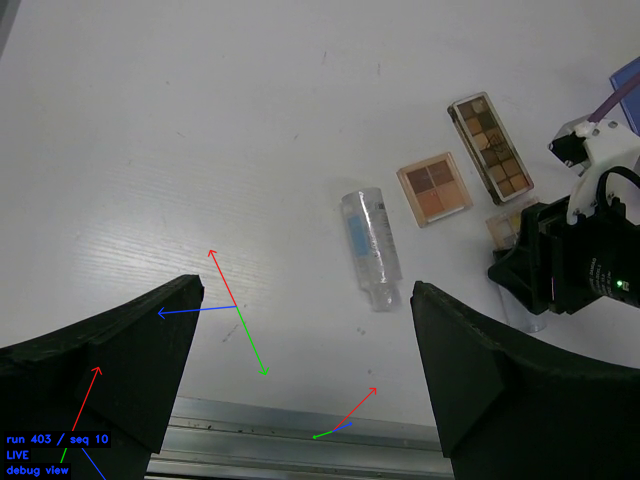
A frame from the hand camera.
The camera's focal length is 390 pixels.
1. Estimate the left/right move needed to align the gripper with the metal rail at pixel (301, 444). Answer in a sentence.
My estimate is 0.4 inches left.
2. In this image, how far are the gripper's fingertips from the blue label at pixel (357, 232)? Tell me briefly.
About 9.4 inches from the blue label at pixel (357, 232).
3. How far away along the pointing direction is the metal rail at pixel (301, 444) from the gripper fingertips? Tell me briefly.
0.2 inches.
